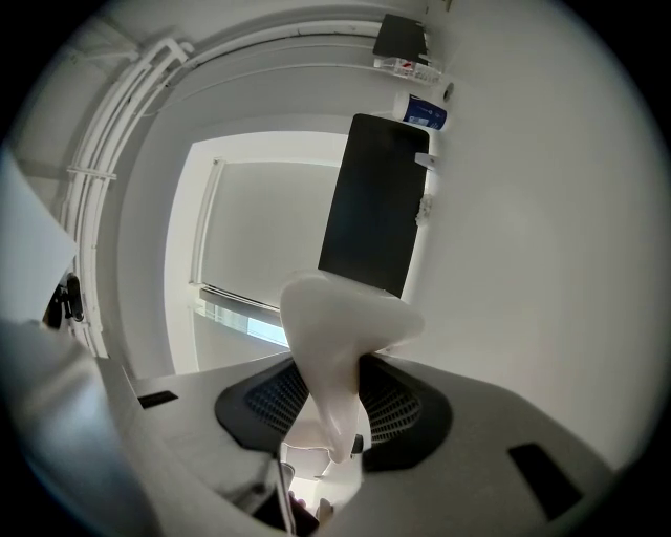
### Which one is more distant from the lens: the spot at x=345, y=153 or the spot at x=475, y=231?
spot at x=345, y=153

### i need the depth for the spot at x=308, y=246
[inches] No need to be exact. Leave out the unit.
26

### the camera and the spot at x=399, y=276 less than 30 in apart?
yes

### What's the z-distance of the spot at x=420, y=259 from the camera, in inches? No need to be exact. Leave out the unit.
15

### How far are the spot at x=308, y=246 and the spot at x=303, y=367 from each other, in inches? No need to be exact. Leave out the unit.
24

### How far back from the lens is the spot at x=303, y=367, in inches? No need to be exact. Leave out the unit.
4

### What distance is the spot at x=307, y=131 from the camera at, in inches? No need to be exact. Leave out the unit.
17

